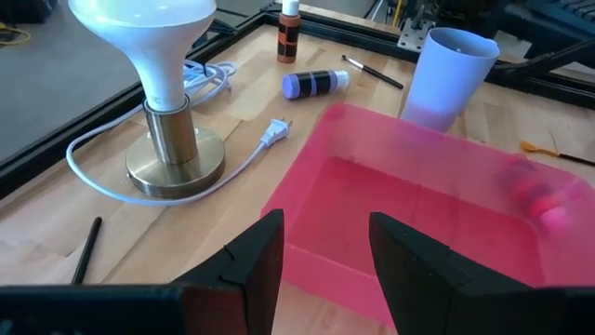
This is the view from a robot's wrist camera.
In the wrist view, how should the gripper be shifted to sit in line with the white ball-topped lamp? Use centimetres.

Shift it 10.3 cm left and 7.5 cm up.

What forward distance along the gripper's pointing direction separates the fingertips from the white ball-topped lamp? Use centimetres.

10.8 cm or so.

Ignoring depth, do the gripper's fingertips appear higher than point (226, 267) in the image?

Yes.

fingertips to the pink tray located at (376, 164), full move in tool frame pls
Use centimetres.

You'd move 7.7 cm right, 5.7 cm down and 23.3 cm forward.

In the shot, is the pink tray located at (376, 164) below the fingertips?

No.

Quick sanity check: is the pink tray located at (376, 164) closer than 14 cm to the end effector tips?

No

